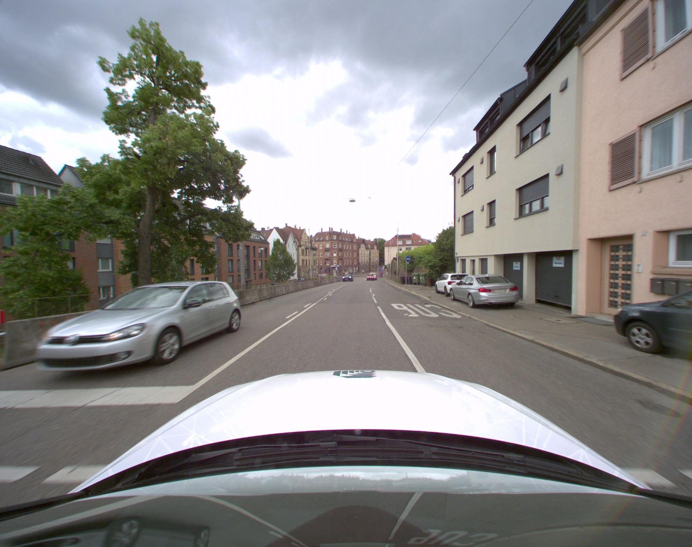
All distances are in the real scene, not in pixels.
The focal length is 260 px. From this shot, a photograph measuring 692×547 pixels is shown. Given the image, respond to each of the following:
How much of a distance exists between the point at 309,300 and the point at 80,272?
11.3 meters

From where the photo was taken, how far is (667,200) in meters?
6.12

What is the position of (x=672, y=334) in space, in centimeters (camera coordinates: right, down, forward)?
(550, 106, 443)

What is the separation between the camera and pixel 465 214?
1892 centimetres

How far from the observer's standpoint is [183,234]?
15133 mm

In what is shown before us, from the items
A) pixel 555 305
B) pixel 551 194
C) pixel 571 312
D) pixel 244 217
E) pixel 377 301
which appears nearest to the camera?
pixel 571 312

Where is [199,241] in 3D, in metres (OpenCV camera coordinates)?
(-8.90, -1.79, 15.26)

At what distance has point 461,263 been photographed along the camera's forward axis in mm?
19804

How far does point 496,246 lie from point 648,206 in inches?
294

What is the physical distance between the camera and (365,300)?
14.2 m

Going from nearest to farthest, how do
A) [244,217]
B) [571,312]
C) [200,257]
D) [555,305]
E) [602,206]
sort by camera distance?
[602,206] → [571,312] → [555,305] → [200,257] → [244,217]

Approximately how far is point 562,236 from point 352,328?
8.24 m

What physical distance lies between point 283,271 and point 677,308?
3443 centimetres

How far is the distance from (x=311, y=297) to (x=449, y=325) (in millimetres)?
11172

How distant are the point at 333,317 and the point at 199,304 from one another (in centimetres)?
422

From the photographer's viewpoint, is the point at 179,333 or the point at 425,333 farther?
the point at 425,333

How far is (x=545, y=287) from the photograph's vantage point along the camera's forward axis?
36.3 ft

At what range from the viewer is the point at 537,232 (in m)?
10.6

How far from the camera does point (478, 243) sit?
53.5ft

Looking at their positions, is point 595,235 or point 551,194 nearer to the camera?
point 595,235

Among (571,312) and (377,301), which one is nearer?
(571,312)

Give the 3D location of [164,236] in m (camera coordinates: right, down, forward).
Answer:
(-10.88, -2.04, 15.09)

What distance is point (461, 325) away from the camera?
294 inches
